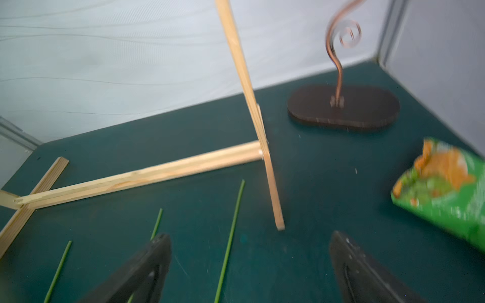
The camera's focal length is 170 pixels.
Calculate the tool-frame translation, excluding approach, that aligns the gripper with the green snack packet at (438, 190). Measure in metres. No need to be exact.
Shift 0.24 m to the right and 0.05 m down.
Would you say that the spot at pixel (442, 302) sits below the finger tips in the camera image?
Yes.
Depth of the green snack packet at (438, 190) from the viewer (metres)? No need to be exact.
It's 0.22 m away.
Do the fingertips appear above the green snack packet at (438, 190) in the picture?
No.
